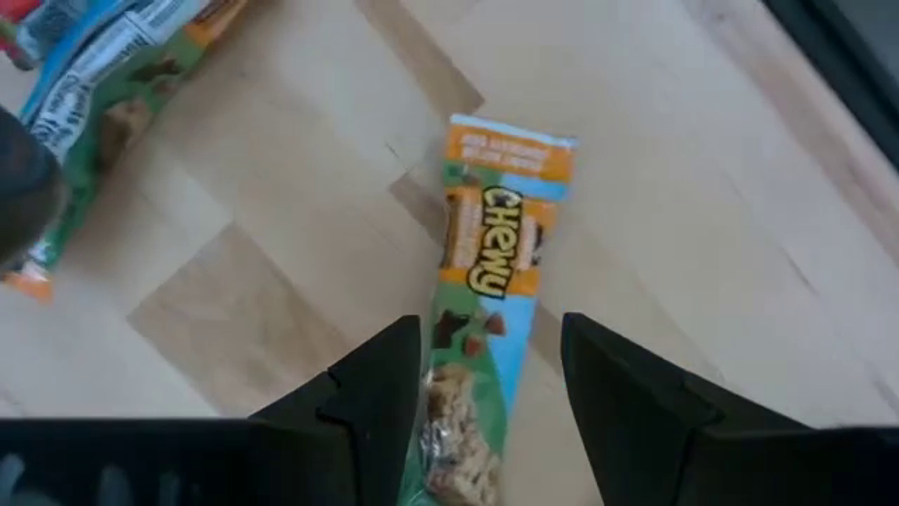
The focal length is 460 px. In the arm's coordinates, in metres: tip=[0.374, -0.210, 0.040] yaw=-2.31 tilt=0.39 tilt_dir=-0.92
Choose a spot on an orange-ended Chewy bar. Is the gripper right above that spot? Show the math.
Orange-ended Chewy bar: at (483, 331)
Going straight down, the gripper lands at: (479, 324)
Error right in the picture ≈ 0.001 m
Error up in the picture ≈ -0.002 m
Picture right, in the arm's axes = (cos(yaw), sin(yaw)) = (cos(-2.31), sin(-2.31)) = (-0.674, -0.739)
Picture up, in the arm's axes = (-sin(yaw), cos(yaw)) = (0.739, -0.674)
Move = error right · picture right + error up · picture up = 0.001 · (-0.674, -0.739) + (-0.002) · (0.739, -0.674) = (-0.002, 0.001) m
Goal = tip + move = (0.374, -0.210) + (-0.002, 0.001) = (0.372, -0.209) m
Length of the move = √((-0.002)² + 0.001²) = 0.002 m
Lined up (within 0.02 m)? 0.002 < 0.02, so yes
